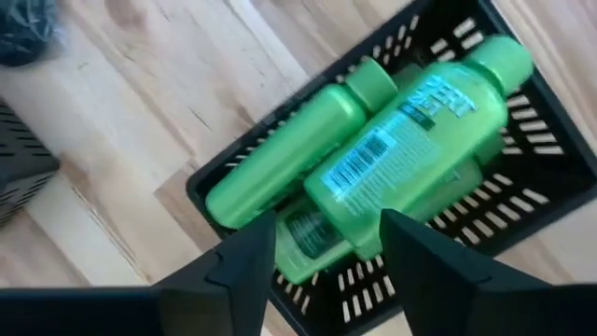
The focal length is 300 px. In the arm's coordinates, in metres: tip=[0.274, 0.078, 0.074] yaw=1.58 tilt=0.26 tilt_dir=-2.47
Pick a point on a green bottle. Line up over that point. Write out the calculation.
Green bottle: at (330, 118)
Going straight down, the gripper lands at: (334, 216)
Gap right in the picture ≈ -0.004 m
Gap up in the picture ≈ 0.036 m
Picture right, in the arm's axes = (cos(yaw), sin(yaw)) = (cos(1.58), sin(1.58)) = (-0.009, 1.000)
Picture up, in the arm's axes = (-sin(yaw), cos(yaw)) = (-1.000, -0.009)
Move = gap right * picture right + gap up * picture up = -0.004 * (-0.009, 1.000) + 0.036 * (-1.000, -0.009) = (-0.036, -0.004) m
New position = tip + move = (0.274, 0.078) + (-0.036, -0.004) = (0.238, 0.074) m
Distance to move = sqrt((-0.036)^2 + (-0.004)^2) = 0.036 m
Already lined up (within 0.02 m)? 0.036 >= 0.02, so no
